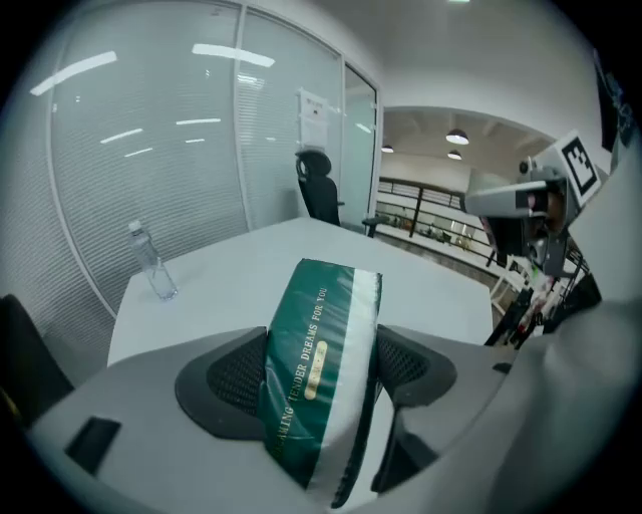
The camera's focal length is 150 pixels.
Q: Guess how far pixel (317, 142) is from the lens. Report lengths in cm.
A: 114.3
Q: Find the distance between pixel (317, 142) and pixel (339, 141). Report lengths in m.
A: 0.343
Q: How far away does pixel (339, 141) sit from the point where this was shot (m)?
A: 1.327
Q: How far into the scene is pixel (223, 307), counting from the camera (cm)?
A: 33.5
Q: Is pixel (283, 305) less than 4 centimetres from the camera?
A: no
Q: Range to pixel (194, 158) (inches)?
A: 23.4
